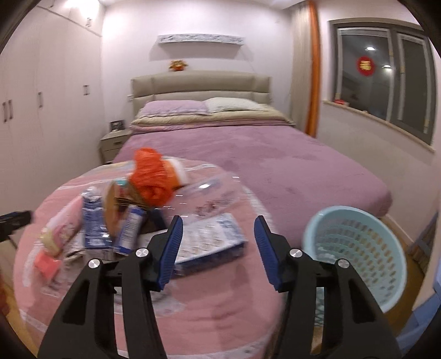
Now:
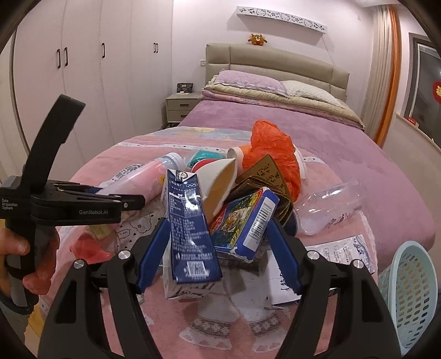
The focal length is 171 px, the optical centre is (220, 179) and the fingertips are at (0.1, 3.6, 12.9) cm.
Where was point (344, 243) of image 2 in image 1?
[207, 222]
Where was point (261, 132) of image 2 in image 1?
[137, 159]
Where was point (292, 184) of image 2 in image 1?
[162, 189]
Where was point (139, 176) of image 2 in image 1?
[69, 206]
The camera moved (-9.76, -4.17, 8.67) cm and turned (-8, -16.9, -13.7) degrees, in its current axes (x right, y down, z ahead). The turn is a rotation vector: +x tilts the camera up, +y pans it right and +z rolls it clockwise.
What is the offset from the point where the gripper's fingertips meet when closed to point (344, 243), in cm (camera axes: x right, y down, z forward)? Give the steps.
Same point in image 1: (207, 222)
Lens distortion: too large to triangulate
Estimated depth ≈ 14.0 cm
Right of the camera ≈ 13.7 cm
Down from the camera ≈ 7.1 cm
From the fingertips = (right, down, depth) - fingertips = (13.7, 7.1, 14.0) - (0.1, 3.6, 12.9) = (13.6, 3.5, 1.1) cm
Is that point where the fingertips would close? no
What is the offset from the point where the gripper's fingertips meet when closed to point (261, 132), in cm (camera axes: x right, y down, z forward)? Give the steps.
Same point in image 1: (137, 159)
Lens distortion: too large to triangulate
Estimated depth ≈ 21.5 cm
Right of the camera ≈ 5.5 cm
Down from the camera ≈ -6.1 cm
From the fingertips = (right, down, depth) - fingertips = (5.5, -6.1, 21.5) - (0.1, 3.6, 12.9) = (5.4, -9.7, 8.6) cm
Is that point where the fingertips would close? no
